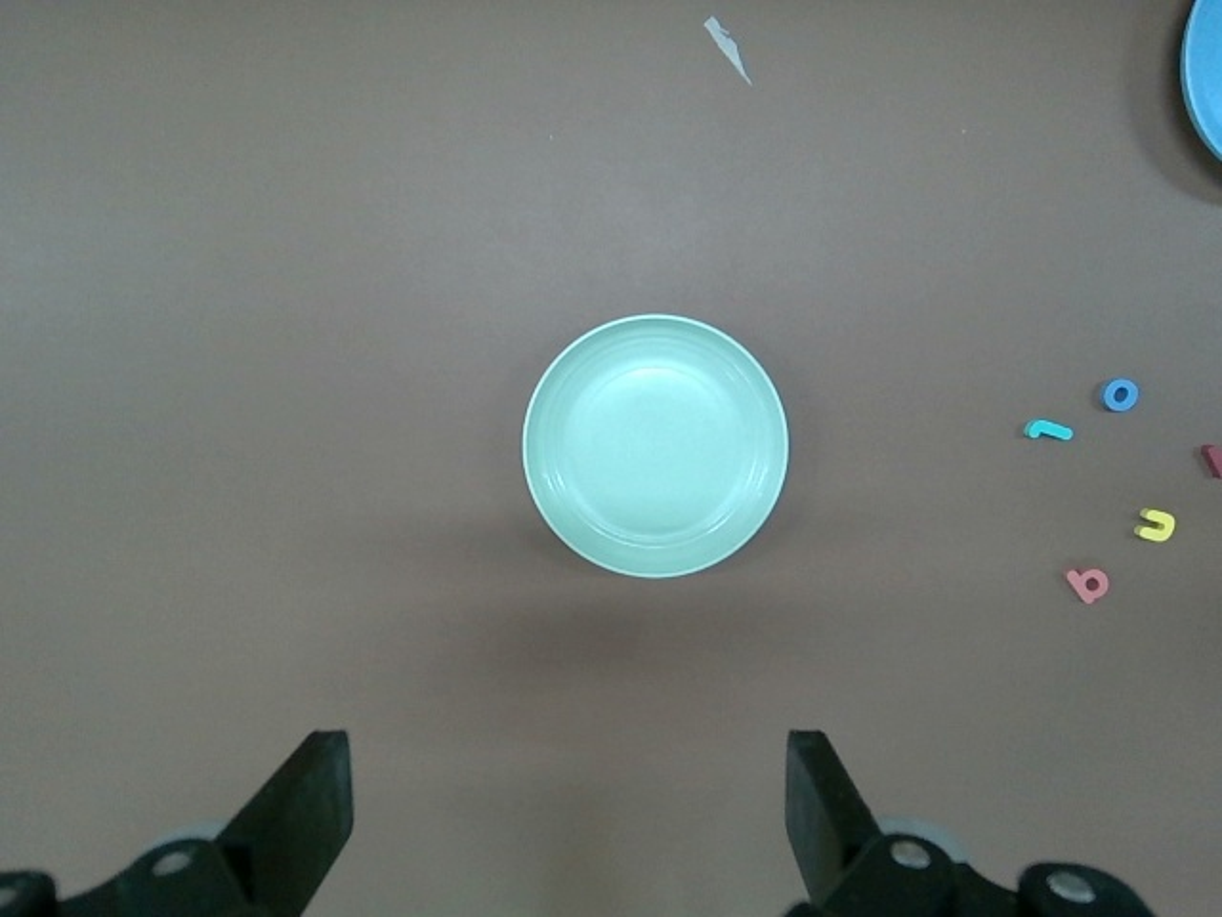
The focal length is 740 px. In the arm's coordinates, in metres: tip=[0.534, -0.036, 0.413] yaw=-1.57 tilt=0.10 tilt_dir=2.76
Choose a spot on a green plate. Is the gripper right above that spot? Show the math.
Green plate: at (657, 444)
Going straight down, the gripper lands at: (622, 452)
Gap right in the image ~ 0.027 m
Gap up in the image ~ 0.005 m
Image right, in the arm's axes = (cos(yaw), sin(yaw)) = (cos(-1.57), sin(-1.57)) = (0.001, -1.000)
Image up, in the arm's axes = (-sin(yaw), cos(yaw)) = (1.000, 0.001)
Move = gap right * image right + gap up * image up = 0.027 * (0.001, -1.000) + 0.005 * (1.000, 0.001) = (0.005, -0.027) m
Goal = tip + move = (0.534, -0.036) + (0.005, -0.027) = (0.539, -0.063) m
Length of the move = sqrt(0.005**2 + (-0.027)**2) = 0.027 m
Lined up (within 0.02 m)? 0.027 >= 0.02, so no
